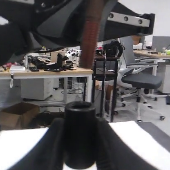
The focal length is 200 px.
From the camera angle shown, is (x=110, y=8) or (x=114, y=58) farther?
(x=114, y=58)

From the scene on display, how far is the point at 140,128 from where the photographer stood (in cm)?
77.3

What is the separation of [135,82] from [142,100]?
634mm

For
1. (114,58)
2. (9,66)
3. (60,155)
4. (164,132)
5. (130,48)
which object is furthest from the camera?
(130,48)

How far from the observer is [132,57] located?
281.0cm

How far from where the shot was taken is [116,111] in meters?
2.90

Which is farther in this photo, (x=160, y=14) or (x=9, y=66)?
(x=160, y=14)

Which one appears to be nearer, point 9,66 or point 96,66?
point 9,66

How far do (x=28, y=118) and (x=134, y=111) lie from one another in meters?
1.56

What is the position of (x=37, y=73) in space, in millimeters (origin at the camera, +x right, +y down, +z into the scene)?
(-419, -99, 1743)

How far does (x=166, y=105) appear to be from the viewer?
3231 millimetres

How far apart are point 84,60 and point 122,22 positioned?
0.293ft

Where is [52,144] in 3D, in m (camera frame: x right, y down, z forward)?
(-0.014, 0.025, 0.086)

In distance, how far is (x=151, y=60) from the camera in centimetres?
320.5

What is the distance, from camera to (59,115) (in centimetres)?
215.7

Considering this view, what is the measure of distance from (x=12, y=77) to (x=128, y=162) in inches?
68.82

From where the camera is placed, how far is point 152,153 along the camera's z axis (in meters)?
0.61

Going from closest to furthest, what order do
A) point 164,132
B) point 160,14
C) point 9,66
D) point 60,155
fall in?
1. point 60,155
2. point 164,132
3. point 9,66
4. point 160,14

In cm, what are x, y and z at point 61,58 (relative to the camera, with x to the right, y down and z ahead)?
(-23.4, -27.1, 200.4)

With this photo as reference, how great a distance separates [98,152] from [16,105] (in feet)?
7.75

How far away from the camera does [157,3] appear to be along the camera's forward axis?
15.115 feet

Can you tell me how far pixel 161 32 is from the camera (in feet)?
15.58

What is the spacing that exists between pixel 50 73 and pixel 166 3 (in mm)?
3968
